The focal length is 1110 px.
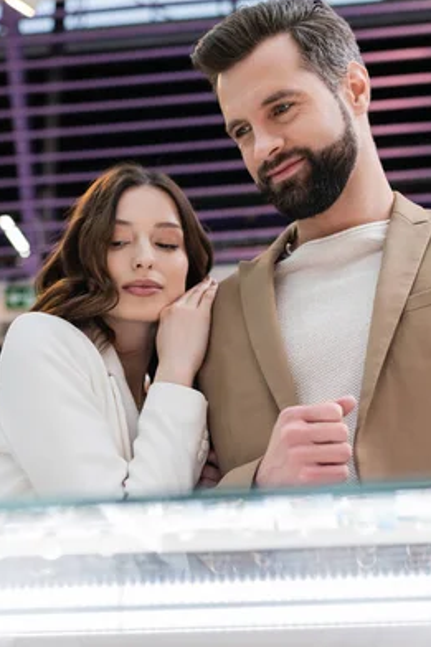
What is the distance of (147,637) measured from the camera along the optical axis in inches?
31.3

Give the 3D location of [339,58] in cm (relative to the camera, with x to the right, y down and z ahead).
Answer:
(23, -49, 206)

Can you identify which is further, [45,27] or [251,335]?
[45,27]

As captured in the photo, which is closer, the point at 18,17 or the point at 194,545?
the point at 194,545

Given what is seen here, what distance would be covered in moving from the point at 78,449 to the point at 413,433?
0.52 m

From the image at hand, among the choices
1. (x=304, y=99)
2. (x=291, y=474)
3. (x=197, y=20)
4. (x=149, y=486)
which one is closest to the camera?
(x=291, y=474)

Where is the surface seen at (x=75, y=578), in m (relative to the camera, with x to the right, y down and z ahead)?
(-0.11, 0.19, 0.83)

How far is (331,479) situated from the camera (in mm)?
1382

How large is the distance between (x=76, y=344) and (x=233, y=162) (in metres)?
4.79

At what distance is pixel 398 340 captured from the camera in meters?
1.77

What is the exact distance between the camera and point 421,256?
1874 millimetres

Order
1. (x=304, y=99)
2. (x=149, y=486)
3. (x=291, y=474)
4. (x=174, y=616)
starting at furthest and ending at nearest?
(x=304, y=99) > (x=149, y=486) > (x=291, y=474) > (x=174, y=616)

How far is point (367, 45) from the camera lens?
6.38 m

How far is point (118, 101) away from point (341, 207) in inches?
183

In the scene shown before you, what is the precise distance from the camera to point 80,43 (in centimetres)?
650

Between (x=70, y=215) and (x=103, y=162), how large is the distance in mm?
4534

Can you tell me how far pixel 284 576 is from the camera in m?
0.82

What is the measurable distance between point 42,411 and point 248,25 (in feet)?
2.63

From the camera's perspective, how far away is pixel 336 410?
133cm

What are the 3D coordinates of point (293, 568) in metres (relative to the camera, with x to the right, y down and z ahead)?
(0.06, 0.18, 0.82)

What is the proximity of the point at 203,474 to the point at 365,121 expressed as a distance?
0.77 metres

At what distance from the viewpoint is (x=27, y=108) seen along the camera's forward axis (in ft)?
21.6

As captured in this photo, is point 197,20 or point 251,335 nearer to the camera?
point 251,335
